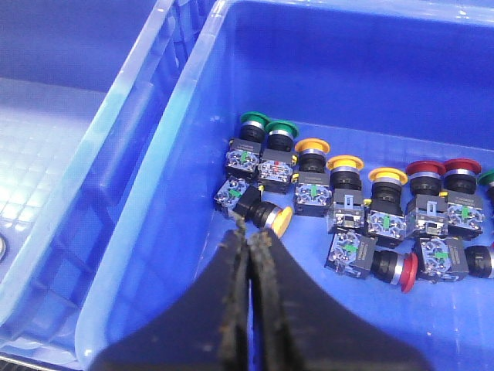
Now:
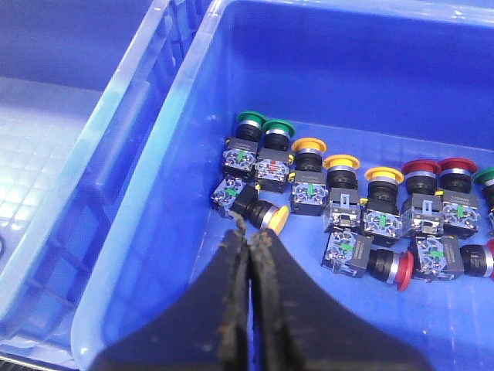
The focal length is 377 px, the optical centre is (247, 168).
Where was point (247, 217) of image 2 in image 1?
[250, 218]
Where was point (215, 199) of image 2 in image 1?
[218, 200]
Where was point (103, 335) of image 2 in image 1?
[107, 336]
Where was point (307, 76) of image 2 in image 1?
[310, 77]
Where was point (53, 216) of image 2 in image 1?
[57, 217]
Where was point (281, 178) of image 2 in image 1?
[284, 179]
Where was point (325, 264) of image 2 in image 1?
[329, 265]
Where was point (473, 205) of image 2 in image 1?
[478, 206]
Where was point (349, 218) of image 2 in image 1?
[353, 219]
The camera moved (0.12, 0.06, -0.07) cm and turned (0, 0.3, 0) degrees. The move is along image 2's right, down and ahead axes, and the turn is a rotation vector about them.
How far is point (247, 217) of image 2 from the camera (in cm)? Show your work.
In image 1: (250, 218)
Lens distortion: small
With the camera's turn undone = (250, 218) rotated by (0, -0.3, 0) degrees = (248, 218)
Disparity in x = 248 − 247 = 1 px, too small to triangulate
Estimated depth ≈ 38.3 cm
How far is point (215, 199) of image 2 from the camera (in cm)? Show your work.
In image 1: (218, 200)
Lens distortion: small
With the camera's turn undone = (218, 200) rotated by (0, -0.3, 0) degrees = (216, 200)
Disparity in x = 216 − 215 = 1 px, too small to triangulate
Estimated depth ≈ 38.5 cm
